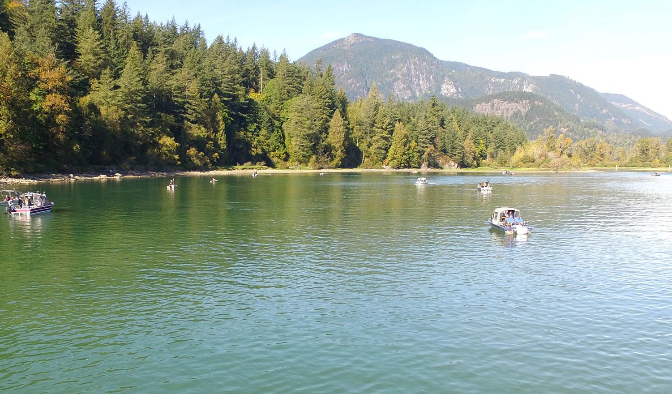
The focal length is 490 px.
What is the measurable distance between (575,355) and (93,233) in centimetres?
5555

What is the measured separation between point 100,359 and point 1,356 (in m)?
5.18

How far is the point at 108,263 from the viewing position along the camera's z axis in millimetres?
45639

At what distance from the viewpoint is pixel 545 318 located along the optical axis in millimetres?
31608

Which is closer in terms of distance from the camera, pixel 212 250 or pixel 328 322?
pixel 328 322

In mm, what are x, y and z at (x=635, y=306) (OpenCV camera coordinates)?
(21154, 7754, 34591)

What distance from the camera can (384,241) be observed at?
5926 cm

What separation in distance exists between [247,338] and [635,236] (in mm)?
57854

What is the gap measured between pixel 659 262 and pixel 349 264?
31472 mm

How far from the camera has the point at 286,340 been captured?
27470mm

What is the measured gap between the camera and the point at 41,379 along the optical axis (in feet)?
73.3

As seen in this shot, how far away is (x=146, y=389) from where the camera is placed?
21.5 meters

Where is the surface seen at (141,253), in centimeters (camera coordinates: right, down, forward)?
(-1995, 584, 5025)

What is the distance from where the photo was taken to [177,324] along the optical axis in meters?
29.8

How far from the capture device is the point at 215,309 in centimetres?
3281

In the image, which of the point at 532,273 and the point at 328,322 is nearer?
the point at 328,322

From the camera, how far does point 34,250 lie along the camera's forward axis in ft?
167

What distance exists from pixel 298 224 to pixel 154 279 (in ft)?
108

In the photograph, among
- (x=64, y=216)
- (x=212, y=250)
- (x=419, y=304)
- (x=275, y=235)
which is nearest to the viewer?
(x=419, y=304)

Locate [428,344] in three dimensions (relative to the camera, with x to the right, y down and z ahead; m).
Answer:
(5.10, 8.20, 27.01)

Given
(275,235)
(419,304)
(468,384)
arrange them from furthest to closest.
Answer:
(275,235), (419,304), (468,384)

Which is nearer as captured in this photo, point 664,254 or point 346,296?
point 346,296

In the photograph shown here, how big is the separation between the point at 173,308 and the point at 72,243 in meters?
28.9
